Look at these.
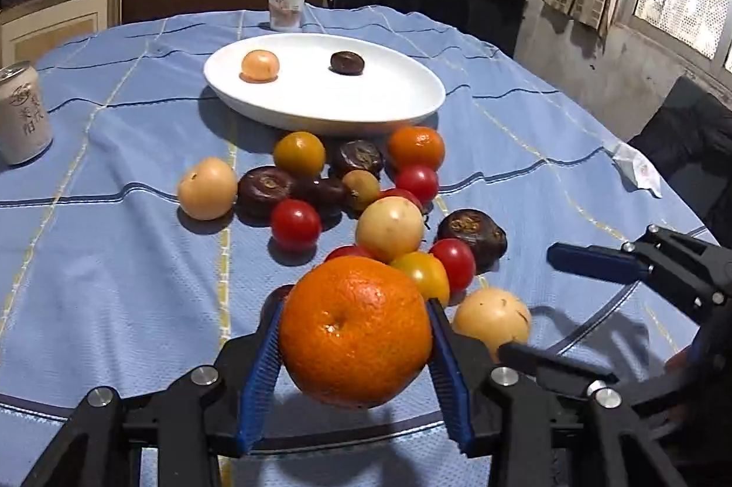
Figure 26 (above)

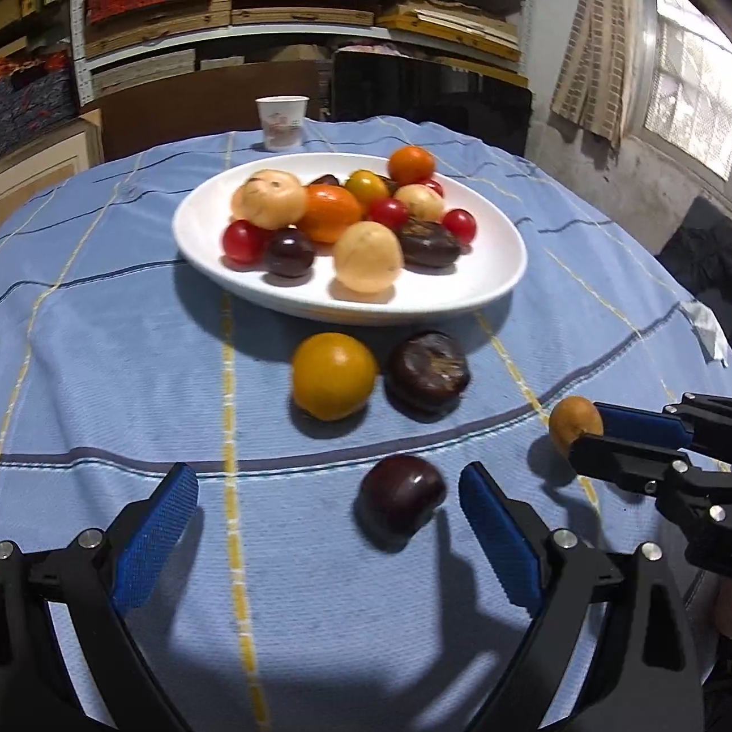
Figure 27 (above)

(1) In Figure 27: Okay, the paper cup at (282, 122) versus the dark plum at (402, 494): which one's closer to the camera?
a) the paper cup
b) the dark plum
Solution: b) the dark plum
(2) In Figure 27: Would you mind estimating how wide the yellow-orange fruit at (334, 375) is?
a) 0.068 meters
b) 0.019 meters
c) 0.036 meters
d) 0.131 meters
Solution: c) 0.036 meters
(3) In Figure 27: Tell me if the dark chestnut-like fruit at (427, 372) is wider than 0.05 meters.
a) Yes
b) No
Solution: b) No
